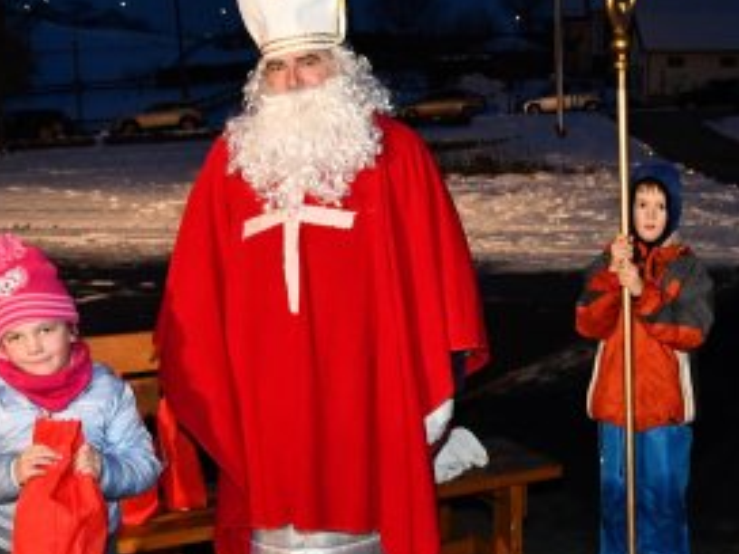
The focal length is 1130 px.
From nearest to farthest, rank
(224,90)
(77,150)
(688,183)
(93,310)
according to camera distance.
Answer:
(93,310), (688,183), (77,150), (224,90)

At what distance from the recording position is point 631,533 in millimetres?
4662

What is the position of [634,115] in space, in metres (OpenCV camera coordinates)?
(9.86, -6.05, 41.92)

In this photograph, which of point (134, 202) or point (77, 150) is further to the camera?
point (77, 150)

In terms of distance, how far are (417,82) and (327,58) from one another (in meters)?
72.8

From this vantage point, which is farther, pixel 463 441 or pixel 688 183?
pixel 688 183

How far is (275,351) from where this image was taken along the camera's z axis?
398cm

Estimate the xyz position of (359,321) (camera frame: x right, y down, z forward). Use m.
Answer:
(-0.03, 0.16, 3.95)

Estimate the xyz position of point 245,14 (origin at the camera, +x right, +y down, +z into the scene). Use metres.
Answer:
(-0.43, -0.93, 4.23)

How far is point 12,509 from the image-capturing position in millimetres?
3547

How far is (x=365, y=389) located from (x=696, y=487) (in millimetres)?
3227

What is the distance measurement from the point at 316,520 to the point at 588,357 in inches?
237

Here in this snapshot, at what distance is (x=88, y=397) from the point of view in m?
3.52

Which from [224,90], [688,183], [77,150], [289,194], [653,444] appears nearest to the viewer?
[289,194]

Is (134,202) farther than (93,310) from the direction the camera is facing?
Yes

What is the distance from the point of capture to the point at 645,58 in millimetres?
60688

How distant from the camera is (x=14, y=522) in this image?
3408 millimetres

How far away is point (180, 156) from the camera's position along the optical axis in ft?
112

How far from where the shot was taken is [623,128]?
421 centimetres

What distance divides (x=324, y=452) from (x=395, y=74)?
76.4m

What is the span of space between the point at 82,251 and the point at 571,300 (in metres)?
9.35

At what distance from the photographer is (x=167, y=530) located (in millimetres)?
4397

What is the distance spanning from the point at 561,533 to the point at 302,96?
3013 mm
